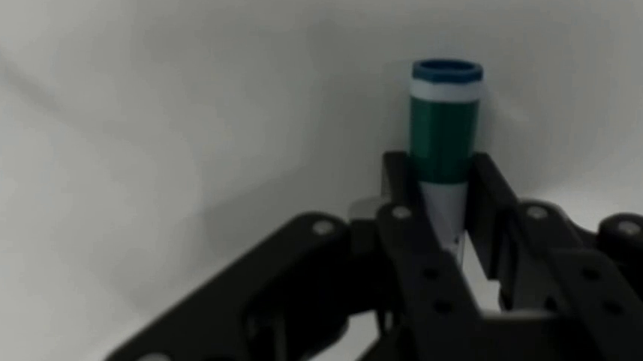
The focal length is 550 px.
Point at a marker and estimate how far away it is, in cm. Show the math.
Position in the image: (446, 79)
Endpoints: (410, 155), (470, 162)
Size in pixels = √((470 - 410)² + (162 - 155)²) = 60 px
Physical size ≈ 1.7 cm
Depth = focal length × physical size / size in pixels = 550 × 1.7 / 60 = 15.6 cm
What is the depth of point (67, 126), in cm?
16.9
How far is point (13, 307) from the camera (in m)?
0.191
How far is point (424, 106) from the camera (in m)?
0.152
